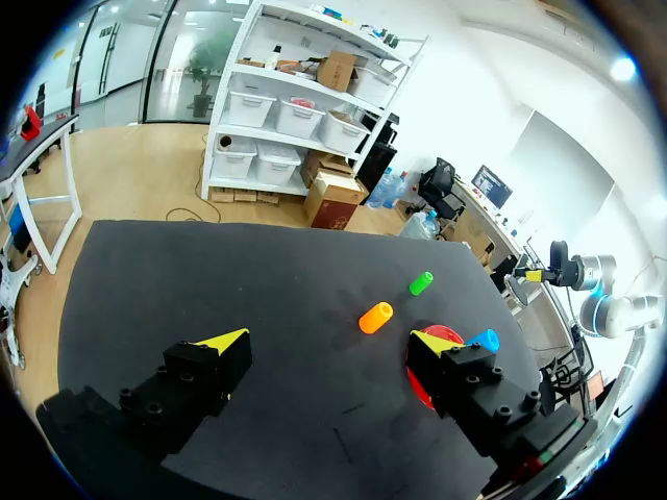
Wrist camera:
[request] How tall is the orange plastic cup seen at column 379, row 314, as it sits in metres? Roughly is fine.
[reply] 0.04 meters
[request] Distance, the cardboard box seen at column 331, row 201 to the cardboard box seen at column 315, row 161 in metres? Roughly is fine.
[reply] 0.39 meters
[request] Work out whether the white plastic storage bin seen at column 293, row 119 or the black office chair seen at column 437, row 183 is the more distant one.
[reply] the black office chair
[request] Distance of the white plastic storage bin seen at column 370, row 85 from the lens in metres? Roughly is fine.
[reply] 1.27 meters
